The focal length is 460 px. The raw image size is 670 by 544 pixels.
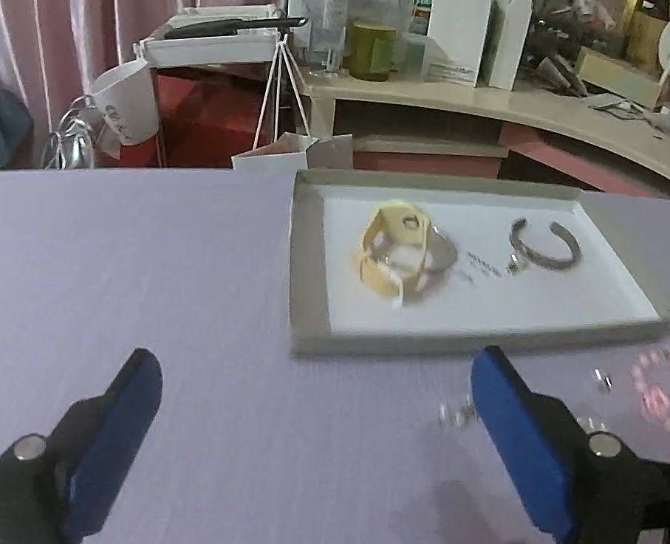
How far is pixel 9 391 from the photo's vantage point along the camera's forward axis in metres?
0.224

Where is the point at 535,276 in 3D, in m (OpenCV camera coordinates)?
(0.167, 0.006, 0.351)

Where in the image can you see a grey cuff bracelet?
[546,247]

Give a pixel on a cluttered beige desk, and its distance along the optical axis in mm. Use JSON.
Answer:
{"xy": [542, 103], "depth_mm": 772}

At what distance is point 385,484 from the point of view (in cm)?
21.6

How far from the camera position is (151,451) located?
0.708 ft

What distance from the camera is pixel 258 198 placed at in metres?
0.405

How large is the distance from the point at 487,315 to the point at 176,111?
0.589 meters

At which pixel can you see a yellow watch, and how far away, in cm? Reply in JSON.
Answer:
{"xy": [394, 243], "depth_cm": 36.3}

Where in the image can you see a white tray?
(483, 321)

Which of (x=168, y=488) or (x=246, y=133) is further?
(x=246, y=133)

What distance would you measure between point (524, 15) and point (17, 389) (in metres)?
0.915

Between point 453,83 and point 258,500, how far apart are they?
0.783 m

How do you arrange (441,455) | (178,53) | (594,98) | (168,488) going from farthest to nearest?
(594,98), (178,53), (441,455), (168,488)

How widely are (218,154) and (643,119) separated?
91.3 centimetres

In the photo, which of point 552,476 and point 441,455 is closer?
point 552,476

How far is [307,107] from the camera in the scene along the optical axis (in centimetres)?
69.9

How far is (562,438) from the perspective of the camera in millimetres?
79

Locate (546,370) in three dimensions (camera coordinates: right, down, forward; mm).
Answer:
(142, 68, 278)

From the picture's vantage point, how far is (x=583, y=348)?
293 millimetres

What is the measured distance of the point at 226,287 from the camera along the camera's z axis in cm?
31.6
